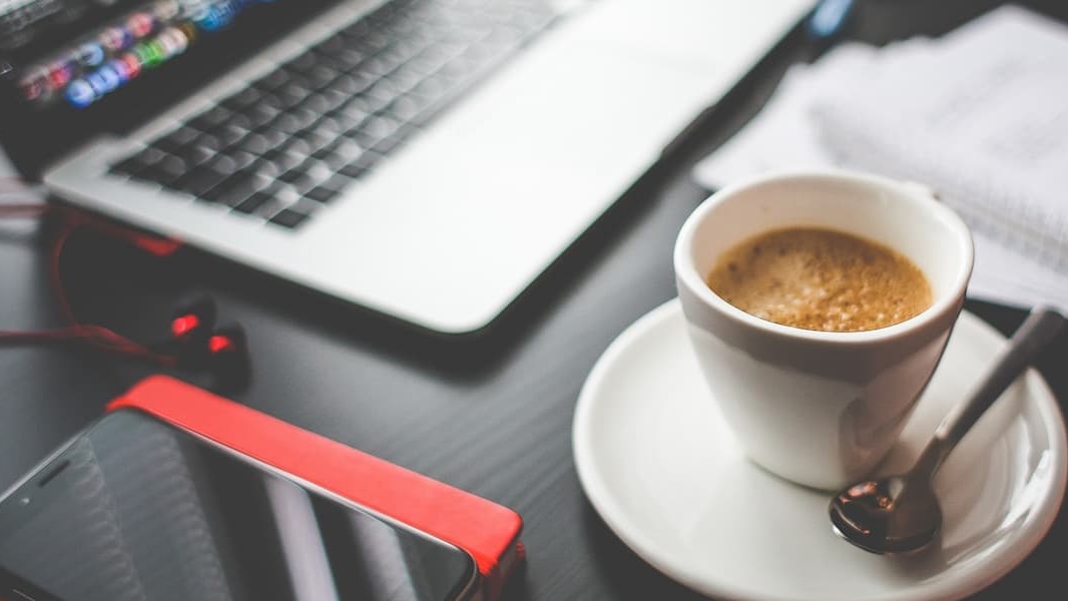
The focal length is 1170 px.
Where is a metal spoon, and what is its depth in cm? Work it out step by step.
Location: (914, 492)
Opposite edges: (860, 546), (1055, 312)
Span in pixels = sqrt((1055 - 860)^2 + (546 - 312)^2) = 305 px
Real span ≈ 9.5 cm
Depth = focal length * real span / span in pixels = 1170 * 9.5 / 305 = 36.4 cm
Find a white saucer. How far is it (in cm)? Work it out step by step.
Location: (785, 522)
Opposite edges: (574, 460), (1055, 512)
Span in pixels = sqrt((1055 - 574)^2 + (512 - 460)^2) = 484 px
Real span ≈ 15.3 cm
Depth = focal length * real span / span in pixels = 1170 * 15.3 / 484 = 37.0 cm
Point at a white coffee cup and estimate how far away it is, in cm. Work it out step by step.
Location: (810, 368)
Opposite edges: (793, 480), (845, 172)
Span in pixels = sqrt((845 - 793)^2 + (480 - 172)^2) = 312 px
Real span ≈ 9.5 cm
Depth = focal length * real span / span in pixels = 1170 * 9.5 / 312 = 35.6 cm
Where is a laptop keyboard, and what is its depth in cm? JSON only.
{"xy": [361, 90], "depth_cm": 56.5}
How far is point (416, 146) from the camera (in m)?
0.534
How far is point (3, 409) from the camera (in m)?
0.435
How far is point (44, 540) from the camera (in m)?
0.360
